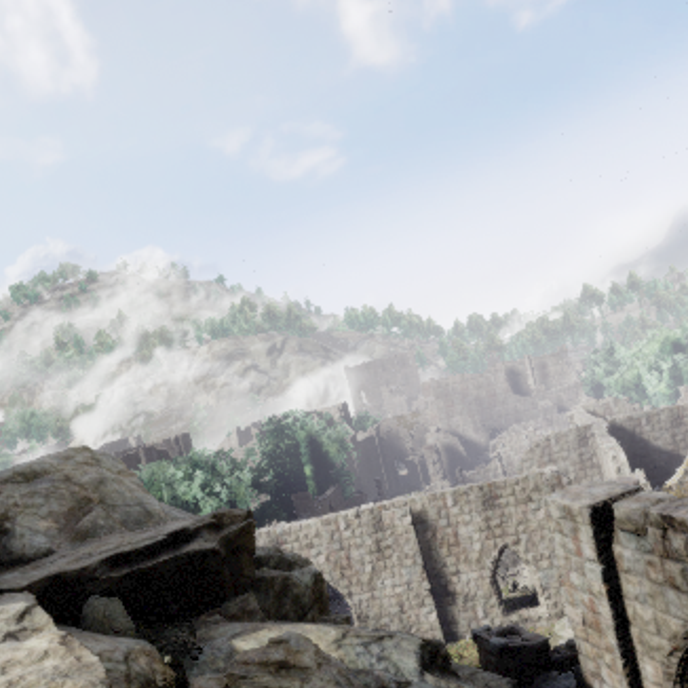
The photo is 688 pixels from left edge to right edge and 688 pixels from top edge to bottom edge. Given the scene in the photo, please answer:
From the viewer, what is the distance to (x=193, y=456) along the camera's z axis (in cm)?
4134

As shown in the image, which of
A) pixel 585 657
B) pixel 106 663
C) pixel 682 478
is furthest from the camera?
pixel 682 478

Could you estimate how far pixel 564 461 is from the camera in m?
37.4

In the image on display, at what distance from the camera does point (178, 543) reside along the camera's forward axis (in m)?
13.6

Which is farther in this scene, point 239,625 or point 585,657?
point 585,657

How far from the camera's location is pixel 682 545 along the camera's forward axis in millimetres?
9987

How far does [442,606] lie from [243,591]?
1727 centimetres

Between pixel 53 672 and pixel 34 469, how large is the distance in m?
11.2

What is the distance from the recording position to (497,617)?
94.8 feet

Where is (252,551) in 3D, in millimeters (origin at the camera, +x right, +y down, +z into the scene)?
(-2051, 4760, 15382)

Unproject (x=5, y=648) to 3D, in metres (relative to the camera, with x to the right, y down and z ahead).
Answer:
(-2.87, 2.61, 5.84)

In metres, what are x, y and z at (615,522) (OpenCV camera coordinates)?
(4.68, 3.09, 11.38)

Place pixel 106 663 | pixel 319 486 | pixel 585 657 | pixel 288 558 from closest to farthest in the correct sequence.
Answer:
pixel 106 663 → pixel 585 657 → pixel 288 558 → pixel 319 486

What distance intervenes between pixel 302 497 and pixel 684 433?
80.1ft

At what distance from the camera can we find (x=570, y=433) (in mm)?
37308

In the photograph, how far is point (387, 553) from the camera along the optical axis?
30100 millimetres

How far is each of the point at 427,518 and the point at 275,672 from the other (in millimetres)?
23077

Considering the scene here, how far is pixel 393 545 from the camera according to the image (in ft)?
97.4

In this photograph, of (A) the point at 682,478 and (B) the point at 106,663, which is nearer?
(B) the point at 106,663

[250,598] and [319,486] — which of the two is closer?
[250,598]

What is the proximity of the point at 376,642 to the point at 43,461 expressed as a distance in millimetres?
9584

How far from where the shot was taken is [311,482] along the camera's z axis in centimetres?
5730

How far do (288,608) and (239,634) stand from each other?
511cm
